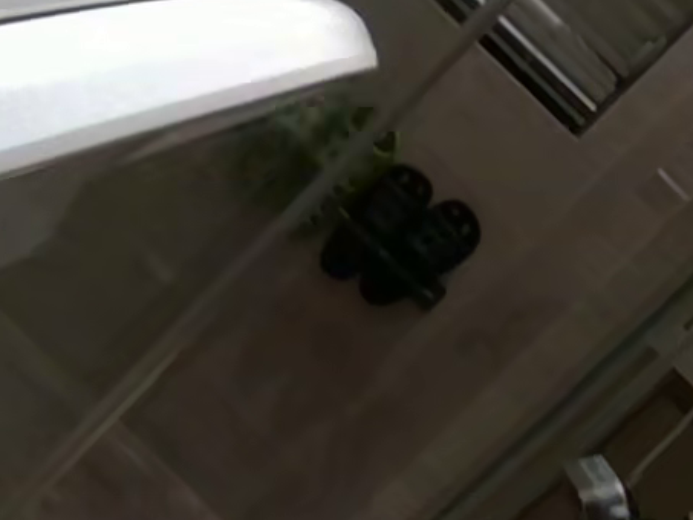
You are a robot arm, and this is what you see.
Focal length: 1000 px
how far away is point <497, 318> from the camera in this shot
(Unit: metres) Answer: Roughly 1.57 m
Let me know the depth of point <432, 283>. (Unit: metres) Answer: Roughly 1.56 m
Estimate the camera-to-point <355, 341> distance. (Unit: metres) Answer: Roughly 1.58 m
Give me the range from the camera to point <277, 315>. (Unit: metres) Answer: Roughly 1.58 m
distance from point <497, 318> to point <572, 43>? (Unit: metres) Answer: Roughly 0.43 m
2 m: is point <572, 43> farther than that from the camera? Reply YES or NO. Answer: NO
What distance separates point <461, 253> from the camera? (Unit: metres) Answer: Roughly 1.55 m
